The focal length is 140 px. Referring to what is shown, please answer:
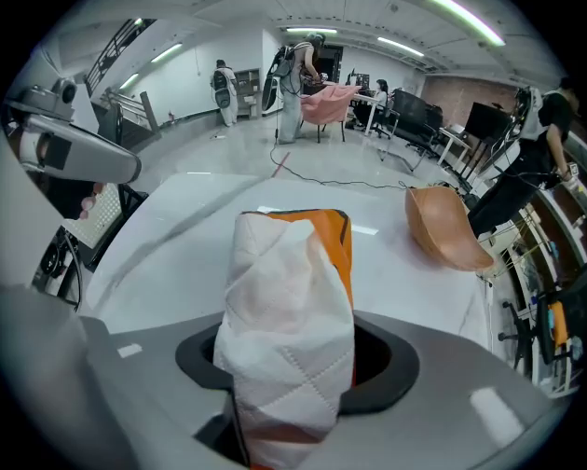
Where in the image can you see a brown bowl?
(444, 228)

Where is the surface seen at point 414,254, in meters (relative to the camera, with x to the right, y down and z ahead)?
(0.250, 0.038, 0.237)

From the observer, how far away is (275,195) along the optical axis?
32.6 cm

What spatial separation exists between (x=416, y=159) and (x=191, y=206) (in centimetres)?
317.8

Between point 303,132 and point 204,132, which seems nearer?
point 303,132

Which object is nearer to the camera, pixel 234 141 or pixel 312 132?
pixel 234 141

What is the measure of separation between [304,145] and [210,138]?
1.75 metres

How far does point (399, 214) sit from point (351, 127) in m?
3.35

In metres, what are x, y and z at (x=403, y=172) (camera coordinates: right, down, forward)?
(1.396, -0.809, 1.434)

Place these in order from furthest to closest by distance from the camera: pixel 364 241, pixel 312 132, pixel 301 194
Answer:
pixel 312 132, pixel 301 194, pixel 364 241

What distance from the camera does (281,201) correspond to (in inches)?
12.29

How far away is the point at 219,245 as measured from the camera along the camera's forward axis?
0.24 meters

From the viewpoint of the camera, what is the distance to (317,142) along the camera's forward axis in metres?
1.76

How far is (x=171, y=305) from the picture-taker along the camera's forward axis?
0.17m

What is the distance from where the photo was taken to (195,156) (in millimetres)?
1570

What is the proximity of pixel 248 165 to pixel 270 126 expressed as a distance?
68.03 inches

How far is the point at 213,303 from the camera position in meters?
0.18

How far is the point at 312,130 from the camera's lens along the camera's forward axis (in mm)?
2174
